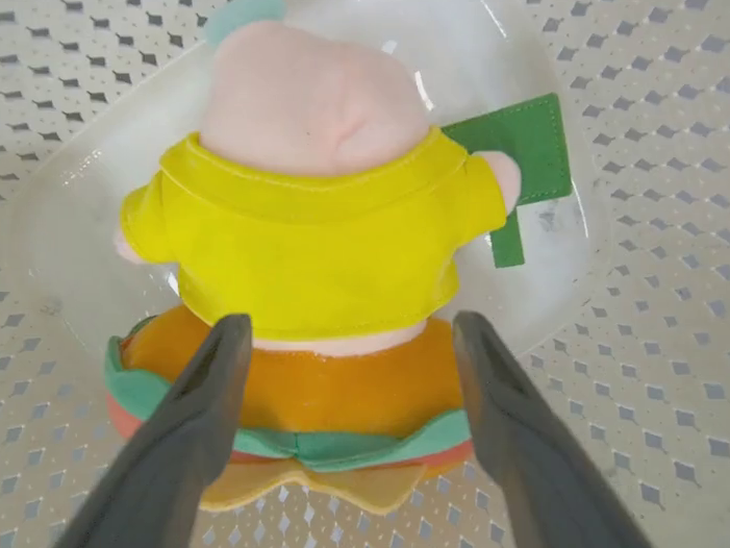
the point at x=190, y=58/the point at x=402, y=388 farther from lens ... The point at x=190, y=58.
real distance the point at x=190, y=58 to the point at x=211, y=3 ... 3 centimeters.
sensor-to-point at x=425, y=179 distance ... 16 centimeters.
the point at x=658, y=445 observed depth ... 17 centimeters.
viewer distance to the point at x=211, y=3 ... 19 centimeters.
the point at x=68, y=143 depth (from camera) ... 22 centimeters.
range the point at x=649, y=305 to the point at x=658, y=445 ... 6 centimeters.
